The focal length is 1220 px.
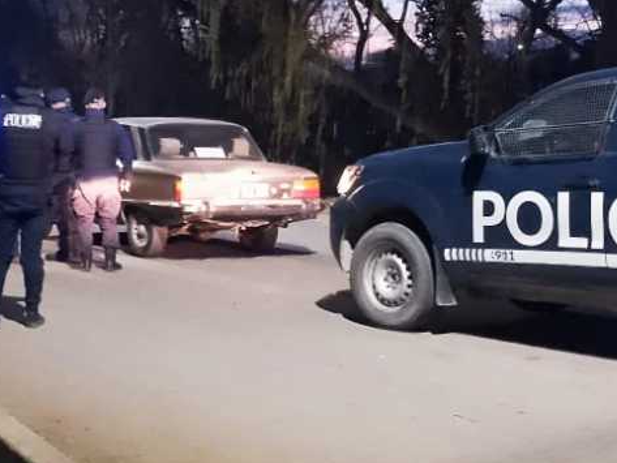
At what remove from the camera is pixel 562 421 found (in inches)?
253

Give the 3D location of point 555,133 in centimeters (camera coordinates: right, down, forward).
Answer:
(161, -64, 802)

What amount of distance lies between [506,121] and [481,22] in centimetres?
1517

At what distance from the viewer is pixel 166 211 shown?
12717mm

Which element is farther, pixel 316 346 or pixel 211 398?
pixel 316 346

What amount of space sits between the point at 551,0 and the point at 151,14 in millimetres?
11818

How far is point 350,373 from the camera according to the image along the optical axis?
757 centimetres

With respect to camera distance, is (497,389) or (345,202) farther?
(345,202)

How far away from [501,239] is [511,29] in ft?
54.8

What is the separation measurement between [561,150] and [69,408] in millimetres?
3554

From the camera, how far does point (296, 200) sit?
43.3ft

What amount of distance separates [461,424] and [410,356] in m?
1.78

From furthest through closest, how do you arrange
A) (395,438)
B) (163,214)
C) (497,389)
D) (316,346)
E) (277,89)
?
(277,89) → (163,214) → (316,346) → (497,389) → (395,438)

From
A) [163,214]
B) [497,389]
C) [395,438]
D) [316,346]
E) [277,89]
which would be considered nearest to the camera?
[395,438]

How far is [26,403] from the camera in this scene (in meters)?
6.72

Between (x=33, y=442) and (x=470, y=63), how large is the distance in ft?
60.3

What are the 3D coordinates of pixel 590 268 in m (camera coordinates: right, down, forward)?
(1.75, 0.23, 7.64)

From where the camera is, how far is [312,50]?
25043mm

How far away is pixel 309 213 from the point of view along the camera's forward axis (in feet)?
43.7

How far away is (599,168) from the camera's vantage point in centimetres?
761

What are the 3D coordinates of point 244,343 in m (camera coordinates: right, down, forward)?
(-0.45, 0.79, 8.57)

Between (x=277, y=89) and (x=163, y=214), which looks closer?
(x=163, y=214)

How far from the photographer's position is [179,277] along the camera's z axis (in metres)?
12.1
